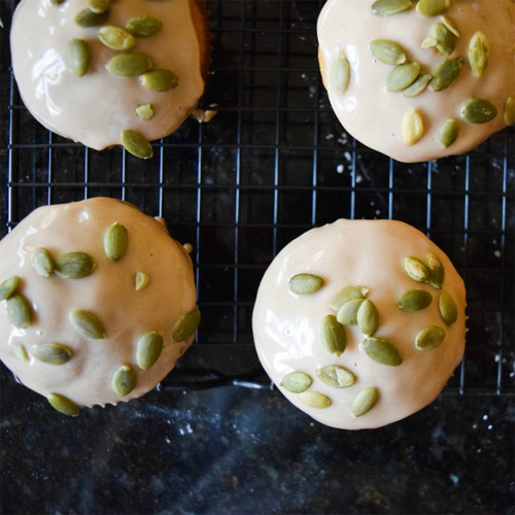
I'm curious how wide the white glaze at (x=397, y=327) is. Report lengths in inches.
About 2.6 inches, judging by the image.

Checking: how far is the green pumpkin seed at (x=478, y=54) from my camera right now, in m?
It's 0.301 metres away.

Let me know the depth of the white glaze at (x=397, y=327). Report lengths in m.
Maybe 0.301 metres.

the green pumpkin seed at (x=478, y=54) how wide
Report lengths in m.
About 0.006 metres, judging by the image.

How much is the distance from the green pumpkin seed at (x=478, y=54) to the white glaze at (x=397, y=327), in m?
About 0.088 metres, straight-line.

